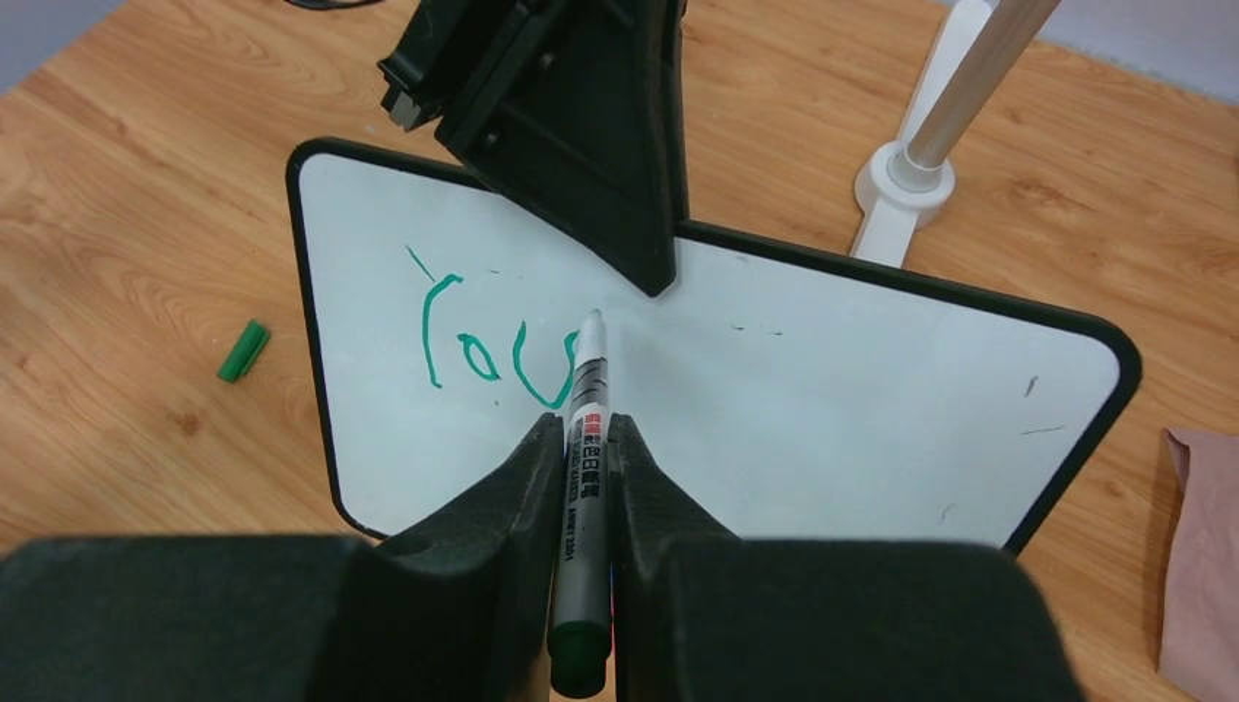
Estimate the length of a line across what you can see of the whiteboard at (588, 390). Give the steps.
Real span ≈ 29.2 cm
Edges: (307, 325), (1055, 498)
Apparent span = √((1055 − 307)² + (498 − 325)²) = 768 px
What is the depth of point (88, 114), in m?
0.49
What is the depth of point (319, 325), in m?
0.27
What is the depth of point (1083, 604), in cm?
33.3
